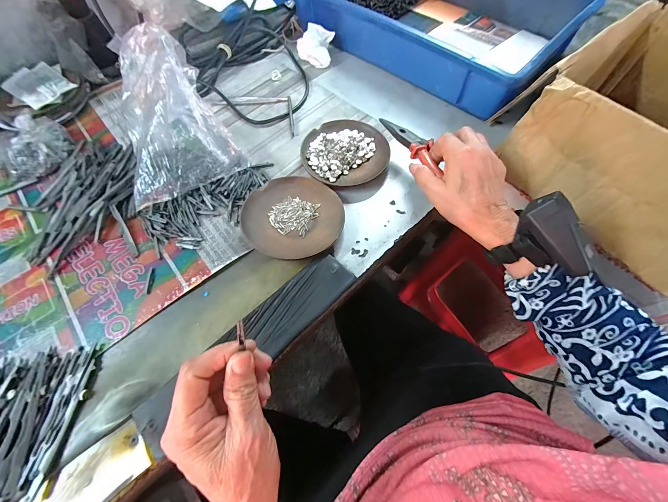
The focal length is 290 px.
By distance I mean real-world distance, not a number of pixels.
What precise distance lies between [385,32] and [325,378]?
84.6 centimetres

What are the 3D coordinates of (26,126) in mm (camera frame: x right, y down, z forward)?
(-375, -151, 349)

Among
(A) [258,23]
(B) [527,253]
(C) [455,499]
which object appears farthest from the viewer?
(A) [258,23]

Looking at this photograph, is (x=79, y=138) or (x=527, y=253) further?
(x=79, y=138)

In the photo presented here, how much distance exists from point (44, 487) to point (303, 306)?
0.245 metres

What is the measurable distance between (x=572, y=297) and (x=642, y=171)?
0.137m

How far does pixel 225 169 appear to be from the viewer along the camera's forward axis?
0.366 metres

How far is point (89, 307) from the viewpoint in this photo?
0.299 meters

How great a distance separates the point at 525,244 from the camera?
0.255 m

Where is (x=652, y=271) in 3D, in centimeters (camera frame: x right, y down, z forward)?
(31.4, 2.0, 28.2)

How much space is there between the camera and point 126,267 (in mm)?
320

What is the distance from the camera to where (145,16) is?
46.9cm

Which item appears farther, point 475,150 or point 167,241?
point 167,241

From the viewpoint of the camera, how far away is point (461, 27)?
0.535 meters

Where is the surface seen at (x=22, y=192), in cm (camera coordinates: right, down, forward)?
(-40.9, -7.7, 37.6)

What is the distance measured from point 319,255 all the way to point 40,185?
39.0 centimetres

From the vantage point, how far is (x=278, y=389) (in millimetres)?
833

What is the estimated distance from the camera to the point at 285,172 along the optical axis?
1.255 ft

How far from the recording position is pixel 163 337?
0.284 m

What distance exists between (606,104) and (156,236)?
487 mm

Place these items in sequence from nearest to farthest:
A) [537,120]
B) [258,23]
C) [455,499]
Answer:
[455,499] < [537,120] < [258,23]

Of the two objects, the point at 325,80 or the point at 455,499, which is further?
the point at 325,80

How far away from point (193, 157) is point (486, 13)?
1.951 ft
